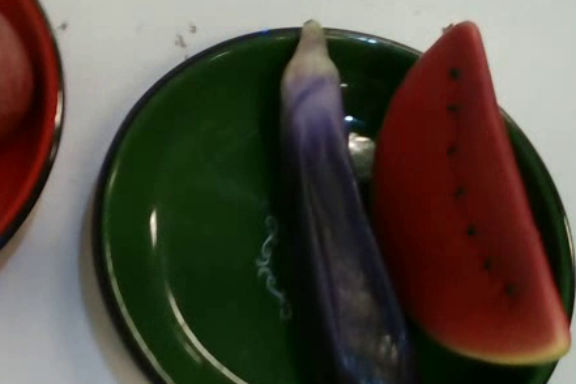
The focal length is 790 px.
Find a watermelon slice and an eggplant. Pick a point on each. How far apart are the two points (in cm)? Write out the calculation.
Watermelon slice: pixel (464, 204), depth ≈ 34.4 cm
Eggplant: pixel (342, 252), depth ≈ 35.3 cm
Gap in the image plane ≈ 5.5 cm
Depth gap = 35.3 - 34.4 = 0.9 cm
Straight-line distance = √(gap in the image plane² + depth gap²) = √(5.5² + 0.9²) = 5.6 cm
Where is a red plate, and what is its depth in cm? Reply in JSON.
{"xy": [28, 192], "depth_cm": 35.0}
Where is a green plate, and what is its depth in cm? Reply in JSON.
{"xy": [184, 278], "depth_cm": 38.1}
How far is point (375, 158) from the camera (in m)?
0.394
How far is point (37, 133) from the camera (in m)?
0.376
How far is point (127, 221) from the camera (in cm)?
37.0
